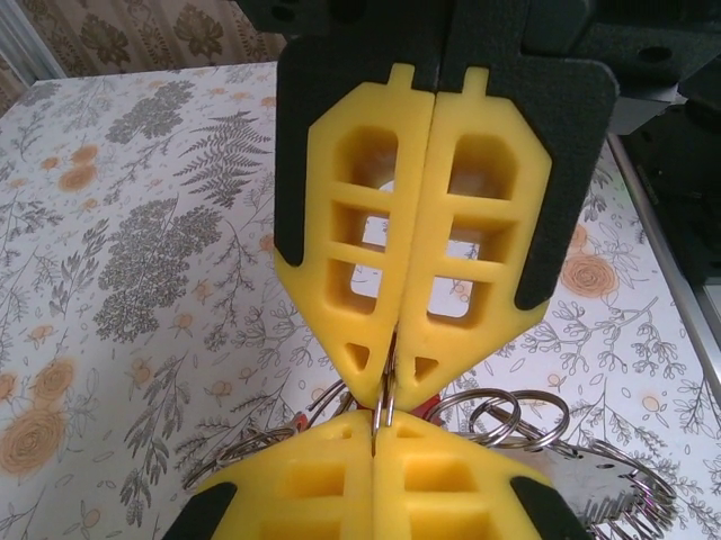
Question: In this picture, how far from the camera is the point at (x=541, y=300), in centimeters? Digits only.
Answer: 7.7

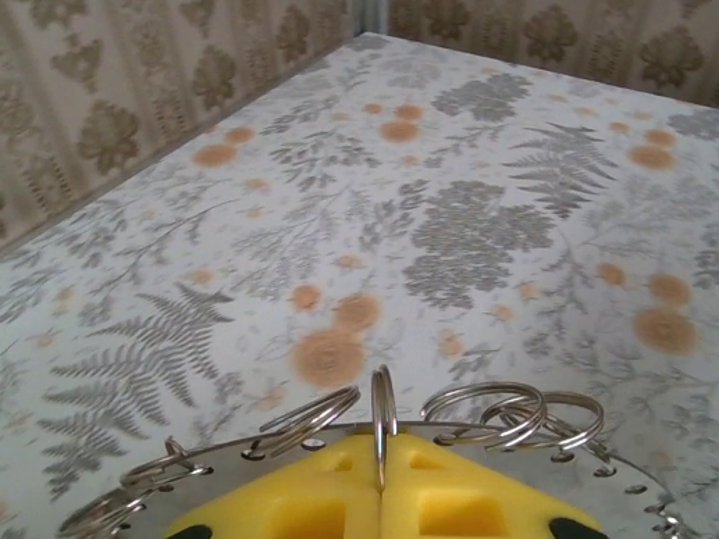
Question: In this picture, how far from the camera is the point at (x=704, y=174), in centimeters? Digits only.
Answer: 47.4

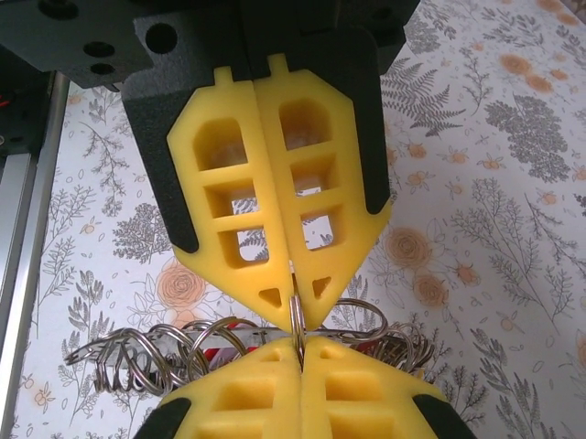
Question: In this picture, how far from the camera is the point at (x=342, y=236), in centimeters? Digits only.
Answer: 8.8

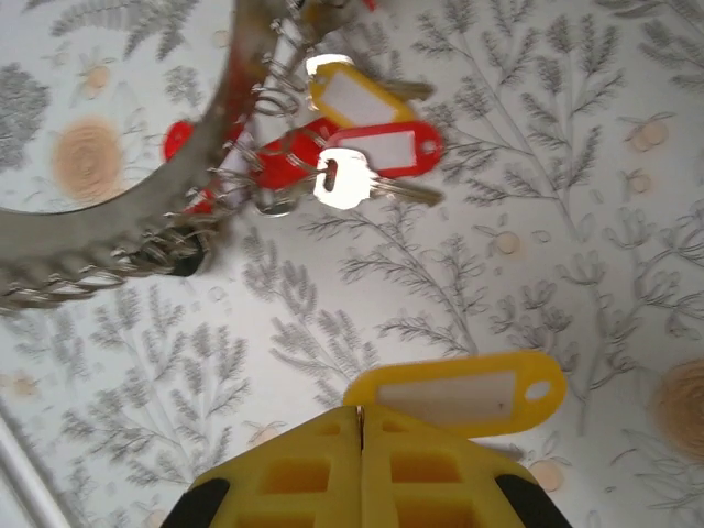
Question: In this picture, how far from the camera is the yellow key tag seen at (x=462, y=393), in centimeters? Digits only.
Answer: 9.1

